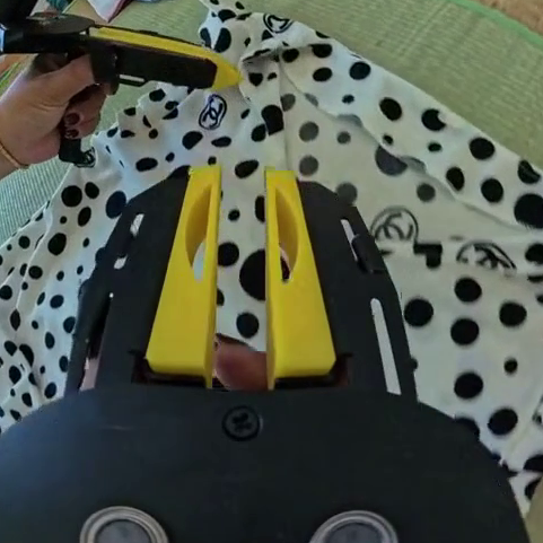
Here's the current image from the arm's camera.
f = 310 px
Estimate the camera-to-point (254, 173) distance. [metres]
0.230 m
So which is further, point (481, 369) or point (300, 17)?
point (300, 17)
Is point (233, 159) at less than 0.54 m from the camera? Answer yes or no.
yes
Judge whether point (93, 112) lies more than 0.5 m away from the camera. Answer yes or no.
no
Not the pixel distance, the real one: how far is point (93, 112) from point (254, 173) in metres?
0.137 m
